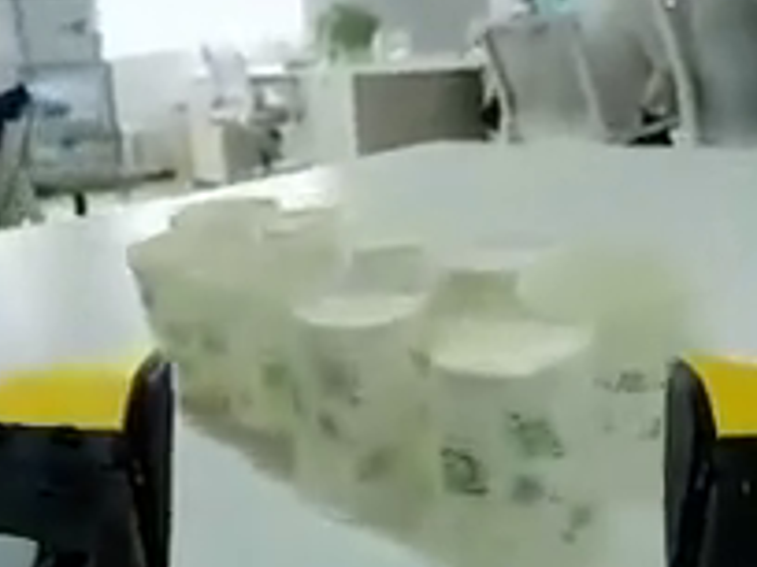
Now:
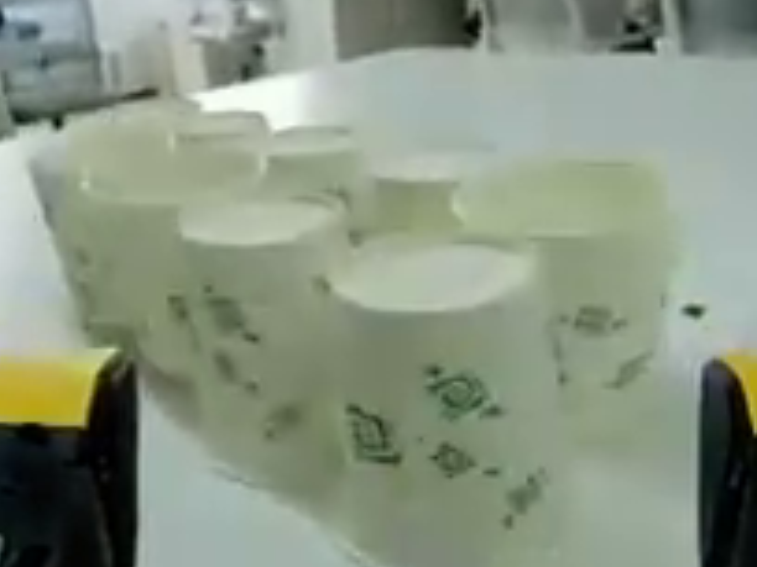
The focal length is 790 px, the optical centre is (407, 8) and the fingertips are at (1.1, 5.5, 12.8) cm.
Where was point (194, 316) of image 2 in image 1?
[299, 383]
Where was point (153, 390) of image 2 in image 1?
[249, 444]
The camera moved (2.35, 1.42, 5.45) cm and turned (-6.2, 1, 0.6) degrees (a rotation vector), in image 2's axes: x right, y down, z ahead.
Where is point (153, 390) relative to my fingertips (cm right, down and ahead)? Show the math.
Same point in image 1: (249, 444)
Lens distortion: too large to triangulate
Estimated depth: about 27.0 cm
Right of the camera: about -9.9 cm
Down from the camera: about 15.0 cm
Offset = (right, down, depth) - fingertips = (-9.9, 15.0, 27.0) - (1.1, 5.5, 12.8) = (-11.0, 9.5, 14.2) cm
Would closing now pinch that exact spot? no
